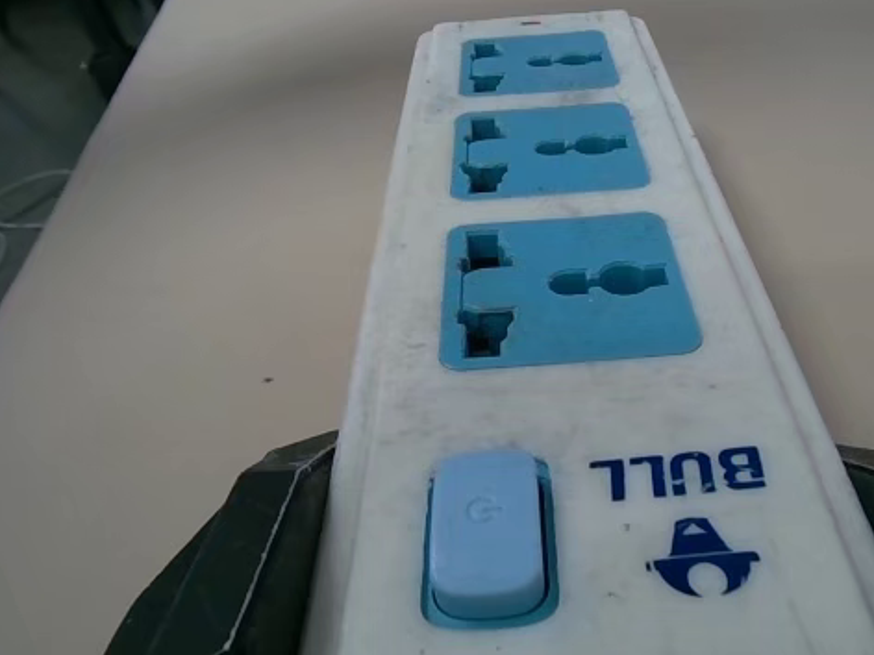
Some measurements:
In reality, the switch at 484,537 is 1 cm wide.
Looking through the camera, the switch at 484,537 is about 7 cm away.
